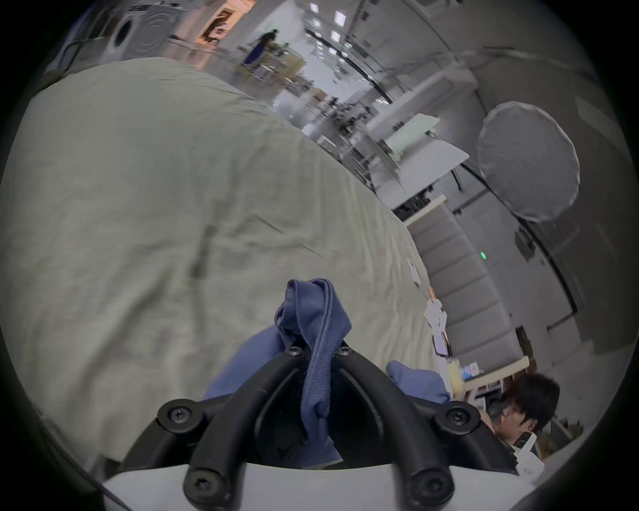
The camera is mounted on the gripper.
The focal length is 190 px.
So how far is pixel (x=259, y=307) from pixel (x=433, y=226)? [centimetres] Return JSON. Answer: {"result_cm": 123.4}
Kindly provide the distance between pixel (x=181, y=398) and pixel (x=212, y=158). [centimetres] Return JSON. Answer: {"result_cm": 38.7}
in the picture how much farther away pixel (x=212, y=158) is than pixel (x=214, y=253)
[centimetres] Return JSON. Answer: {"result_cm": 8.0}
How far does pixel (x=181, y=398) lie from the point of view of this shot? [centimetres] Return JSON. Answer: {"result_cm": 11.3}
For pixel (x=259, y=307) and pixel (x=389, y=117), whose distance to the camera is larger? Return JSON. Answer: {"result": "pixel (x=389, y=117)"}
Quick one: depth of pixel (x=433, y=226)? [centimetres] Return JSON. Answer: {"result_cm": 110.7}
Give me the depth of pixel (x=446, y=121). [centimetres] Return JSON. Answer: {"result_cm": 425.3}
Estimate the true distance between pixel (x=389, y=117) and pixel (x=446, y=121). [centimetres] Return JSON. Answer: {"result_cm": 214.6}
